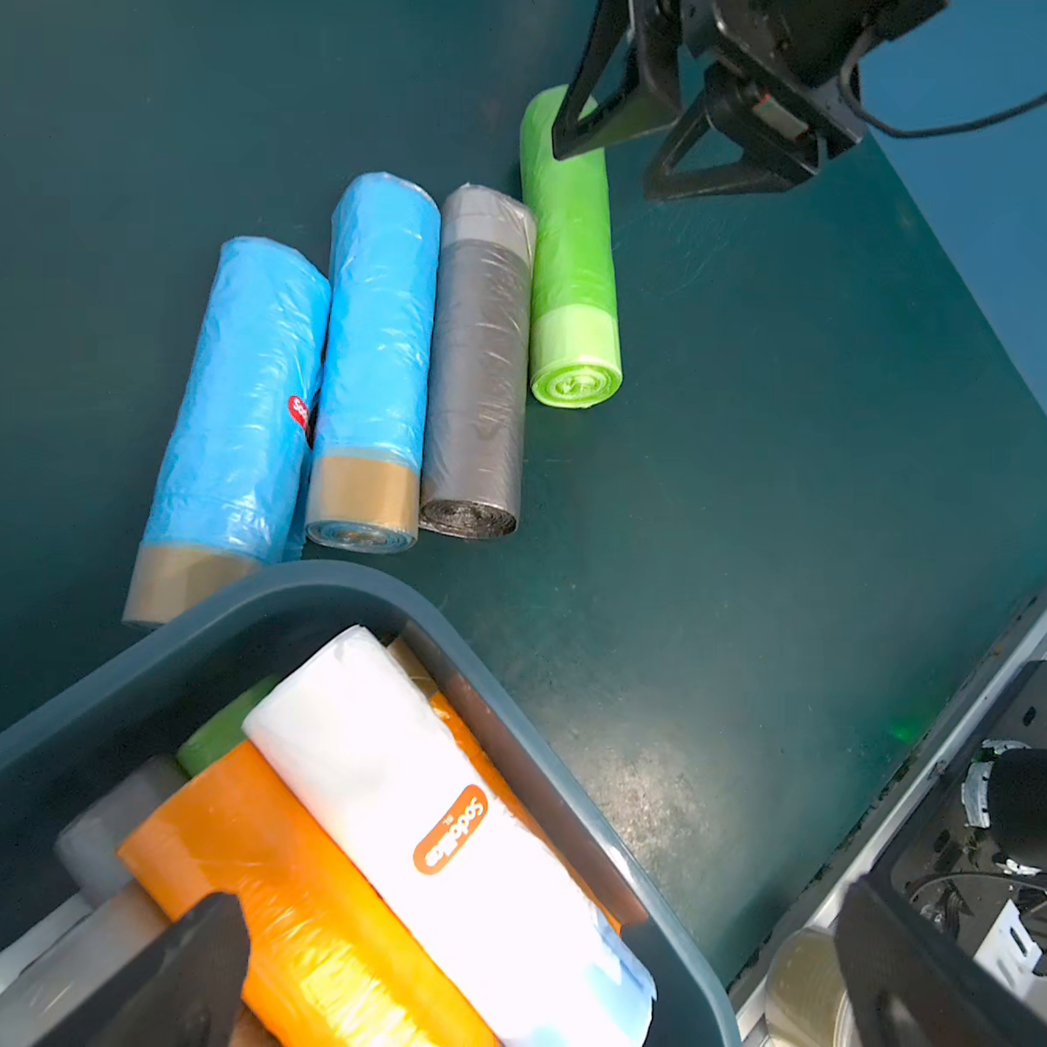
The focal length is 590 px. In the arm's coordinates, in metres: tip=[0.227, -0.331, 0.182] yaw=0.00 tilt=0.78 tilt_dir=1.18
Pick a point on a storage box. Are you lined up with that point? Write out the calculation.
Storage box: at (288, 586)
Spot straight below the gripper: (435, 815)
Gap right in the image ≈ -0.045 m
Gap up in the image ≈ 0.062 m
Image right, in the arm's axes = (cos(yaw), sin(yaw)) = (cos(0.00), sin(0.00)) = (1.000, 0.000)
Image up, in the arm's axes = (-sin(yaw), cos(yaw)) = (0.000, 1.000)
Move = gap right · image right + gap up · image up = -0.045 · (1.000, 0.000) + 0.062 · (0.000, 1.000) = (-0.045, 0.062) m
New position = tip + move = (0.227, -0.331) + (-0.045, 0.062) = (0.182, -0.269) m
Length of the move = √((-0.045)² + 0.062²) = 0.077 m
Lined up (within 0.02 m)? 0.077 ≥ 0.02, so no
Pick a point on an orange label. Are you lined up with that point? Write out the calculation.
Orange label: at (451, 831)
Spot straight below the gripper: (435, 815)
Gap right in the image ≈ 0.005 m
Gap up in the image ≈ -0.005 m
Image right, in the arm's axes = (cos(yaw), sin(yaw)) = (cos(0.00), sin(0.00)) = (1.000, 0.000)
Image up, in the arm's axes = (-sin(yaw), cos(yaw)) = (0.000, 1.000)
Move = gap right · image right + gap up · image up = 0.005 · (1.000, 0.000) + (-0.005) · (0.000, 1.000) = (0.005, -0.005) m
New position = tip + move = (0.227, -0.331) + (0.005, -0.005) = (0.232, -0.336) m
Length of the move = √(0.005² + (-0.005)²) = 0.007 m
Lined up (within 0.02 m)? 0.007 < 0.02, so yes
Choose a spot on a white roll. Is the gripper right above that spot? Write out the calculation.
White roll: at (370, 743)
Spot straight below the gripper: (435, 815)
Gap right in the image ≈ -0.019 m
Gap up in the image ≈ 0.018 m
Image right, in the arm's axes = (cos(yaw), sin(yaw)) = (cos(0.00), sin(0.00)) = (1.000, 0.000)
Image up, in the arm's axes = (-sin(yaw), cos(yaw)) = (0.000, 1.000)
Move = gap right · image right + gap up · image up = -0.019 · (1.000, 0.000) + 0.018 · (0.000, 1.000) = (-0.019, 0.018) m
New position = tip + move = (0.227, -0.331) + (-0.019, 0.018) = (0.208, -0.313) m
Length of the move = √((-0.019)² + 0.018²) = 0.026 m
Lined up (within 0.02 m)? 0.026 ≥ 0.02, so no
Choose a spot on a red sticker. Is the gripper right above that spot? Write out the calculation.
Red sticker: at (297, 411)
Spot straight below the gripper: (435, 815)
Gap right in the image ≈ -0.049 m
Gap up in the image ≈ 0.135 m
Image right, in the arm's axes = (cos(yaw), sin(yaw)) = (cos(0.00), sin(0.00)) = (1.000, 0.000)
Image up, in the arm's axes = (-sin(yaw), cos(yaw)) = (0.000, 1.000)
Move = gap right · image right + gap up · image up = -0.049 · (1.000, 0.000) + 0.135 · (0.000, 1.000) = (-0.049, 0.135) m
New position = tip + move = (0.227, -0.331) + (-0.049, 0.135) = (0.178, -0.196) m
Length of the move = √((-0.049)² + 0.135²) = 0.144 m
Lined up (within 0.02 m)? 0.144 ≥ 0.02, so no
